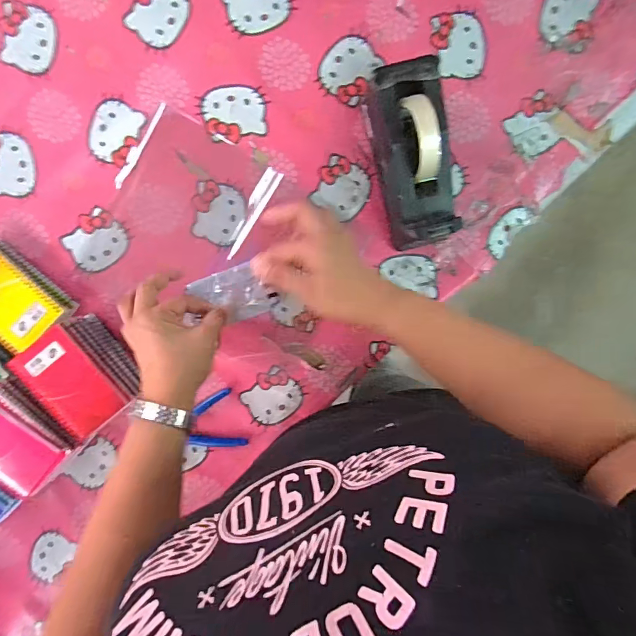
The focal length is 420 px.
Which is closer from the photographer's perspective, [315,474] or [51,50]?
[315,474]

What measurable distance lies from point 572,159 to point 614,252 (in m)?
1.28

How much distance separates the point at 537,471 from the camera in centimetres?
28.1

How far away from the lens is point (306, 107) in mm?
545

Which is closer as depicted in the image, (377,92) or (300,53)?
(377,92)

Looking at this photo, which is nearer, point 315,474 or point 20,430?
point 315,474

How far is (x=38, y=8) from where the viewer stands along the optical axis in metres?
0.52

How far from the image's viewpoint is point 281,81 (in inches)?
21.21

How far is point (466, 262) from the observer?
57.3 cm

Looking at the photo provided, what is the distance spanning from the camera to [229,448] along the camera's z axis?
596 mm

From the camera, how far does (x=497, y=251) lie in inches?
22.54

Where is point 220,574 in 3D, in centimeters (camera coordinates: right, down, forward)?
(-5.1, 13.4, 21.7)

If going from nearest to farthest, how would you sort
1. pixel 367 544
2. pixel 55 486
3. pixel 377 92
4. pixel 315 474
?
pixel 367 544 < pixel 315 474 < pixel 377 92 < pixel 55 486

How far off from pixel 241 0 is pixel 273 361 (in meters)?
0.47

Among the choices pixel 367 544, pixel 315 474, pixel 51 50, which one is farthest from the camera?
pixel 51 50

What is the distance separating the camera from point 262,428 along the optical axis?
0.59 m

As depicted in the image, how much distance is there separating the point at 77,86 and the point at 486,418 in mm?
612

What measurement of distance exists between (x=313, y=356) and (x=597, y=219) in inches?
61.87

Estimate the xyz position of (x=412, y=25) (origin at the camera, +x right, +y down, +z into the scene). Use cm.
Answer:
(12.2, -37.5, 53.4)

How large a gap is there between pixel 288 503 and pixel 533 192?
1.700ft

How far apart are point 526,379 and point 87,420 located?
49.8 cm

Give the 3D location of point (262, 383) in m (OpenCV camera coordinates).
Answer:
(-0.078, 0.092, 0.583)

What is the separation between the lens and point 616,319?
5.201 feet
